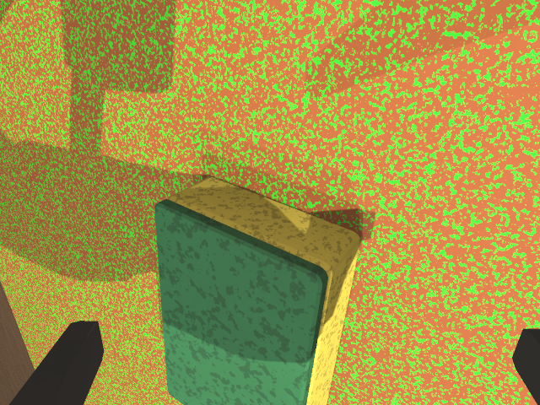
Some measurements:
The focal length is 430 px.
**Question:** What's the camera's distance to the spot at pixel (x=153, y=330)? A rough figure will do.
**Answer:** 271 mm.

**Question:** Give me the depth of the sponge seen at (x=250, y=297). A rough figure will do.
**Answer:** 154 mm.

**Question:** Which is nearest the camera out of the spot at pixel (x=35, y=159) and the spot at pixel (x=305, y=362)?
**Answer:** The spot at pixel (x=305, y=362).

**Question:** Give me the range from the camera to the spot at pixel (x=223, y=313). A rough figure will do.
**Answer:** 167 mm.

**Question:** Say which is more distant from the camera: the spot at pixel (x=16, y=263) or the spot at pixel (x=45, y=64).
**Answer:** The spot at pixel (x=16, y=263).

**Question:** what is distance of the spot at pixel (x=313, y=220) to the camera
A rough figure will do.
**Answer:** 161 mm.

